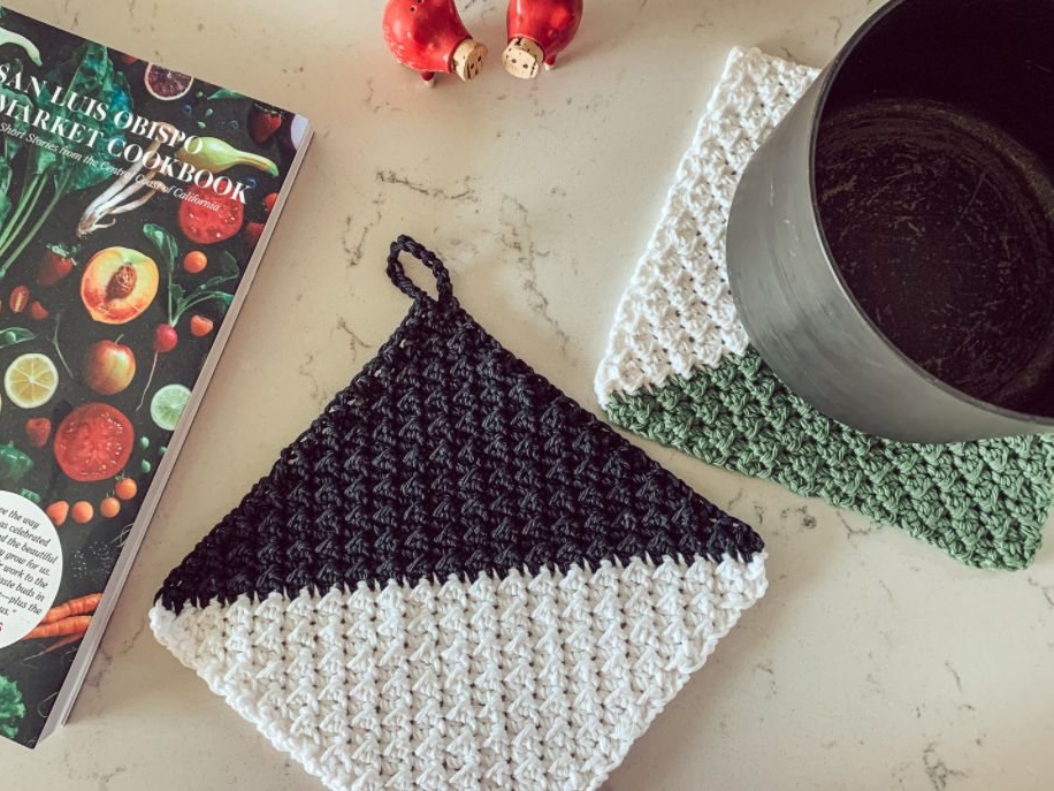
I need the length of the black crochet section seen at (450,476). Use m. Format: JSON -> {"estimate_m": 0.197}
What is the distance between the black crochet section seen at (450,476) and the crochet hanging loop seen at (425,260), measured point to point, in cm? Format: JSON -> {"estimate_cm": 7.6}
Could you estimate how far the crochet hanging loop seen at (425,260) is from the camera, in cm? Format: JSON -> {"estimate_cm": 39.5}
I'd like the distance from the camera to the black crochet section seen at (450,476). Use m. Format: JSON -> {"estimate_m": 0.387}
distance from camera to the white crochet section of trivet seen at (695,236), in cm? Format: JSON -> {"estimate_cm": 39.7}
